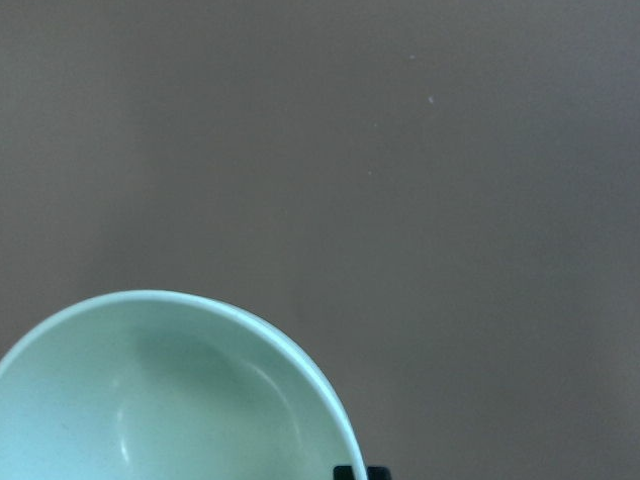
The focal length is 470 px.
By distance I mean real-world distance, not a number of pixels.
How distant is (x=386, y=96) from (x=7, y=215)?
241mm

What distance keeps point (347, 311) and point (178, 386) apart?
0.08m

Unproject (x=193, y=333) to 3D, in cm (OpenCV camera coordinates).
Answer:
(-4.9, 3.7, 18.3)

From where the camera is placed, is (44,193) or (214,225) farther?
(44,193)

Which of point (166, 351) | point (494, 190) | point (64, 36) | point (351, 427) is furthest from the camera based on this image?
point (64, 36)

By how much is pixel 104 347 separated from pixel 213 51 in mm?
156

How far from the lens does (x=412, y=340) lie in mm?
217

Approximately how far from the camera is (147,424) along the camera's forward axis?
0.18 m

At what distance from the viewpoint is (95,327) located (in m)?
0.17

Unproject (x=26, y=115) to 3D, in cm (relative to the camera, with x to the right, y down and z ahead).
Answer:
(-17.7, -7.5, 28.1)

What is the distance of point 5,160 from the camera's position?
11.33 inches

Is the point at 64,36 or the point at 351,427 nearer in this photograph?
the point at 351,427

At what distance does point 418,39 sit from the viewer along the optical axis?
0.21 metres

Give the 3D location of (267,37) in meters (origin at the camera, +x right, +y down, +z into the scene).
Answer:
(-0.026, -0.101, 0.233)

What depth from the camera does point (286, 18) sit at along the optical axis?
0.23 meters

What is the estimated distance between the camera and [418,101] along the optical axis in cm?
21.2

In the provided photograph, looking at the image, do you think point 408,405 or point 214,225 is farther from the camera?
point 214,225

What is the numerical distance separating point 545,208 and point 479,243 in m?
0.03

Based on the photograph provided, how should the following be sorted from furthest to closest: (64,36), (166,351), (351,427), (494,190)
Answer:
1. (64,36)
2. (351,427)
3. (494,190)
4. (166,351)

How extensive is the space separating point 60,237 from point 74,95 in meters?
0.08

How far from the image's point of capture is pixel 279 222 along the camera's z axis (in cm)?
23.5

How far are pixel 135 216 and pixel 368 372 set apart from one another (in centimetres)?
15.1

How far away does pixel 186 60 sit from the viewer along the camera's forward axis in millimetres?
247
